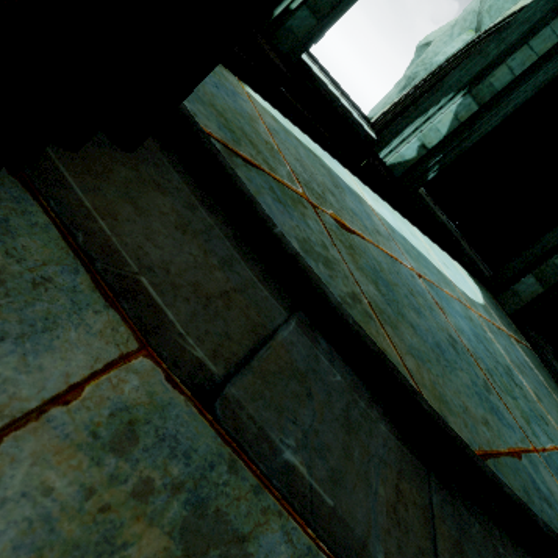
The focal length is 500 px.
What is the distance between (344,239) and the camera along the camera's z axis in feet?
9.98

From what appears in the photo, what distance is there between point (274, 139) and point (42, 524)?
9.67ft

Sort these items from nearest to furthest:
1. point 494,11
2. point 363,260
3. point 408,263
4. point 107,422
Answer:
point 107,422, point 363,260, point 408,263, point 494,11

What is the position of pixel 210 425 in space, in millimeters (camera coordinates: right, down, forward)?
(-128, 282, 1010)

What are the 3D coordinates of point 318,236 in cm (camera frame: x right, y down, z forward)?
(22, -23, 264)

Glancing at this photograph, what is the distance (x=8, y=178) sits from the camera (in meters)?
1.03

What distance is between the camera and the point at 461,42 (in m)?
12.0

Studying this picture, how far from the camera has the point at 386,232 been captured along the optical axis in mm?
4401

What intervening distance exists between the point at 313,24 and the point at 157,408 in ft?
26.0

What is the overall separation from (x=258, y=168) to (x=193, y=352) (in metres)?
1.68

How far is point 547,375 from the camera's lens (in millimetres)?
7047

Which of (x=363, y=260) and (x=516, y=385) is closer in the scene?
(x=363, y=260)

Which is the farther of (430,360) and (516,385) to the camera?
(516,385)

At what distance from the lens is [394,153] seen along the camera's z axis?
9.16m

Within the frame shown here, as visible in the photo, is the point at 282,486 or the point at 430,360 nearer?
the point at 282,486

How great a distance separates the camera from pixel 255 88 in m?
7.52

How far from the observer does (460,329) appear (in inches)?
161

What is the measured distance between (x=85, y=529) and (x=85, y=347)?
296 millimetres

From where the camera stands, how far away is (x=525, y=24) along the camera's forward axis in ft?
26.5

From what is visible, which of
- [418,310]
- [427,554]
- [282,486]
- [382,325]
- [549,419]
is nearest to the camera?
[282,486]

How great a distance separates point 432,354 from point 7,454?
2.53m

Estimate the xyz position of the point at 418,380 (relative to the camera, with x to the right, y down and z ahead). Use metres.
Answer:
(0.67, 0.48, 2.37)

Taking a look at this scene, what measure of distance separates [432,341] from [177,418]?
7.91 ft
